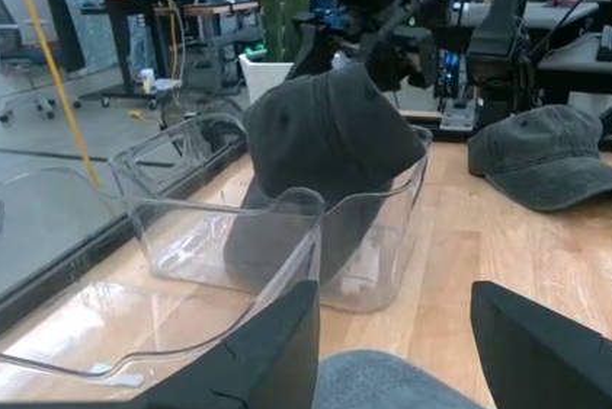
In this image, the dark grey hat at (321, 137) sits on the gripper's left.
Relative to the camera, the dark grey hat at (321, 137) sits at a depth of 13.2 in.
